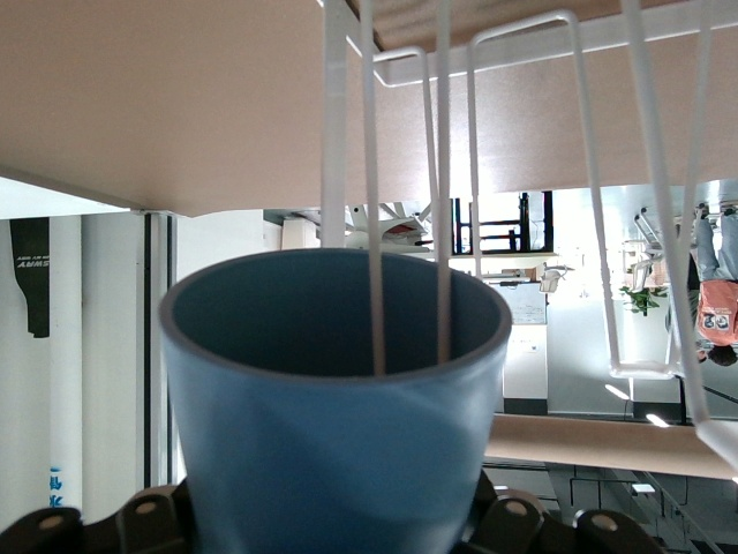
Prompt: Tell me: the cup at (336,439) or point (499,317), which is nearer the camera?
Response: The cup at (336,439).

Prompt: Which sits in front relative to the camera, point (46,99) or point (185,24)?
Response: Point (185,24).

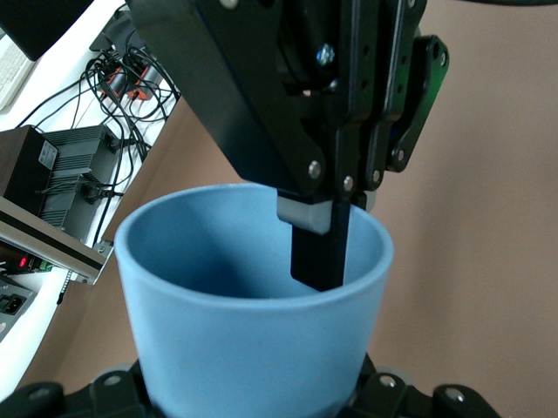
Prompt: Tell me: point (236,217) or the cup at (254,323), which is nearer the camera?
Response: The cup at (254,323).

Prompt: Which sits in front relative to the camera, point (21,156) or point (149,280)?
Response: Point (149,280).

